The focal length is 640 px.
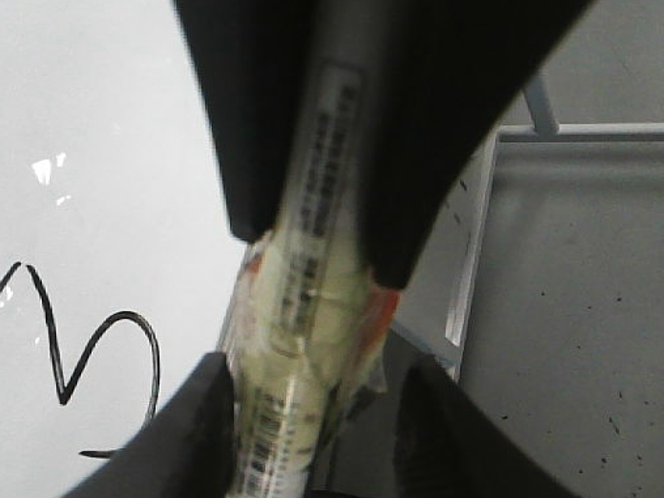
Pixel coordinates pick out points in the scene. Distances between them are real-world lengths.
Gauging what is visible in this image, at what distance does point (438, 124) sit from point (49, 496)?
248 mm

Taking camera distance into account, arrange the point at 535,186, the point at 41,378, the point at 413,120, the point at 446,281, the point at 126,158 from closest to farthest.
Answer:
1. the point at 413,120
2. the point at 41,378
3. the point at 126,158
4. the point at 446,281
5. the point at 535,186

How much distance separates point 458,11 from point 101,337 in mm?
246

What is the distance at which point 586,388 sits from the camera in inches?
39.99

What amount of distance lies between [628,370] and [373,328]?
3.334 feet

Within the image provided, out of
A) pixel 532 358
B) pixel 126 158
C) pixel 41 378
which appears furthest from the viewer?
pixel 532 358

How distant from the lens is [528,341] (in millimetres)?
1080

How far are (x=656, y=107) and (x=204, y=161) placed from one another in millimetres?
1057

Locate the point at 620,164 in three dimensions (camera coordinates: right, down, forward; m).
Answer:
(0.497, -0.148, 1.125)

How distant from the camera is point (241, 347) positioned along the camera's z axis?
100 mm

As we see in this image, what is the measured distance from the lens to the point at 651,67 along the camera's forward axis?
116.1 cm

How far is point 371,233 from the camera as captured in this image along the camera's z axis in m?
0.084

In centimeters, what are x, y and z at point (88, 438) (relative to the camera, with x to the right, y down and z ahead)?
(-9.9, 7.6, 26.5)

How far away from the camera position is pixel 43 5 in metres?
0.275

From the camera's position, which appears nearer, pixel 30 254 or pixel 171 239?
pixel 30 254

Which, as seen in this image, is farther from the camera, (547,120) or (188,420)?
(547,120)

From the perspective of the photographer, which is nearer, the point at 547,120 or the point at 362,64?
the point at 362,64

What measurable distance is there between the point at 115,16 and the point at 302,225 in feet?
0.815

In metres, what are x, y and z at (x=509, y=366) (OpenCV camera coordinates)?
(0.290, 0.192, 1.078)

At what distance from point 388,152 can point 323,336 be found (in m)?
0.030

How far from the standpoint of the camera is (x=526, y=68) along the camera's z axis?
61 mm

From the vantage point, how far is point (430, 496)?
95 millimetres

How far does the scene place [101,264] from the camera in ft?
0.901
